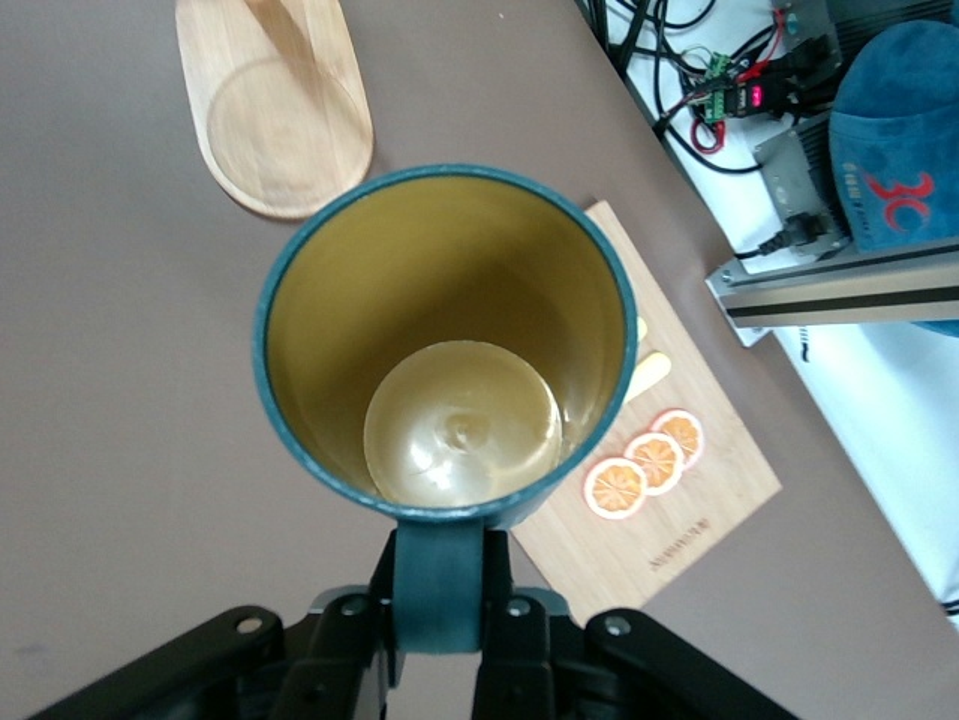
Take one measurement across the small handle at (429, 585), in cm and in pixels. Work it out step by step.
True size ≈ 1.8 cm
Edge pixels: (394, 585), (481, 587)
Apparent size = √((481 − 394)² + (587 − 585)²) = 87 px
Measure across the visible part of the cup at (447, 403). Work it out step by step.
True size ≈ 7.1 cm
Edge pixels: (262, 293), (566, 473)
Apparent size = √((566 − 262)² + (473 − 293)²) = 353 px
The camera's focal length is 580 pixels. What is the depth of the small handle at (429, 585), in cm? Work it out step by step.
Depth = focal length × true size / apparent size = 580 × 1.8 / 87 = 12.0 cm
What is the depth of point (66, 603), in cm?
45.5
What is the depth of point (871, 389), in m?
0.607
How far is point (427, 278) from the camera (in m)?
0.161
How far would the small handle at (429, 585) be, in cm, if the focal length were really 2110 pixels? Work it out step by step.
Depth = focal length × true size / apparent size = 2110 × 1.8 / 87 = 43.7 cm
